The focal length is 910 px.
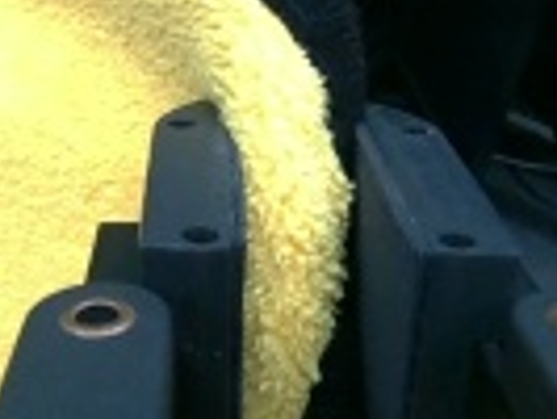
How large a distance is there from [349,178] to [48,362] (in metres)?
0.04

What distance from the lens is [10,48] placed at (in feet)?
0.43

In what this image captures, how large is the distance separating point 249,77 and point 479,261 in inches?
1.48

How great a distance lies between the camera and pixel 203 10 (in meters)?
0.11

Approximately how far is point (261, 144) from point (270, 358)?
0.02 metres

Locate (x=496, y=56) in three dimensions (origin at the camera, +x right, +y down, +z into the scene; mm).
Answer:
(362, -257, 1539)

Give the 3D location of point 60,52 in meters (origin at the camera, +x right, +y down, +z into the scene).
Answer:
(-0.031, -0.022, 0.125)

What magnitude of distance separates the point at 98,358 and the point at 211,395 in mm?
16

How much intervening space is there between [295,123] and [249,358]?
25 mm

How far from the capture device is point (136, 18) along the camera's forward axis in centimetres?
11.5

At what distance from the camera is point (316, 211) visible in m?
0.10

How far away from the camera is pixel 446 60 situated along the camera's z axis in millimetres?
1724

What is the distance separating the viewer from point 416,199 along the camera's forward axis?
0.08m

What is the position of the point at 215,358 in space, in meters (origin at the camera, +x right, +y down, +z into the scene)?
(-0.005, 0.012, 0.076)

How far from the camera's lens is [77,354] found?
0.06m

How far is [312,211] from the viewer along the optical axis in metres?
0.10

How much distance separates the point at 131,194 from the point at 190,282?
0.05 metres

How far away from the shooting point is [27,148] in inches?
4.88
